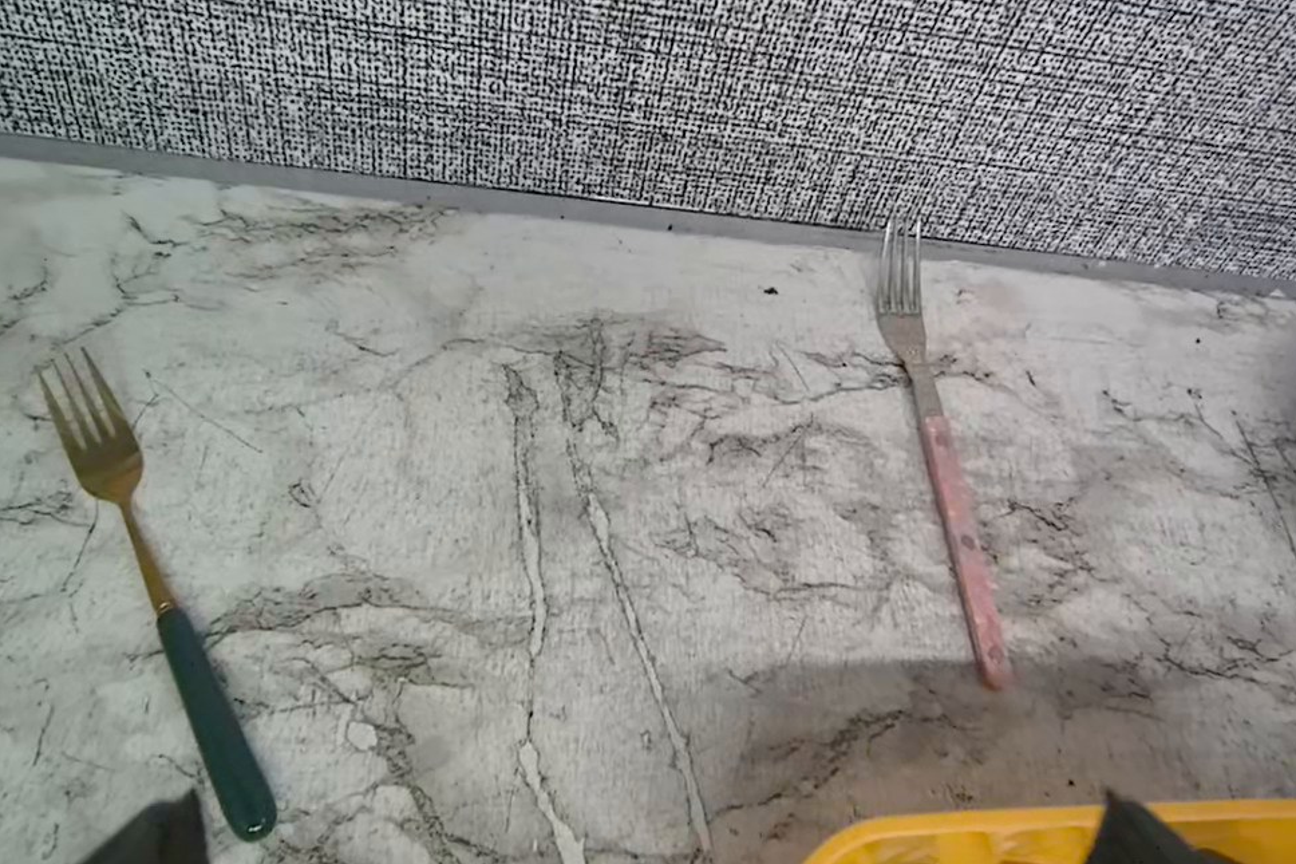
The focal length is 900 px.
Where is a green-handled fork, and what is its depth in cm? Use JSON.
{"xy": [161, 616], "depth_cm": 32.7}
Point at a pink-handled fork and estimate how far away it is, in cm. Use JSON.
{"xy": [961, 544], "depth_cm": 39.5}
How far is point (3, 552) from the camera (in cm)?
33.3
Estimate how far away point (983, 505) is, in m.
0.41
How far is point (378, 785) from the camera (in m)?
0.32
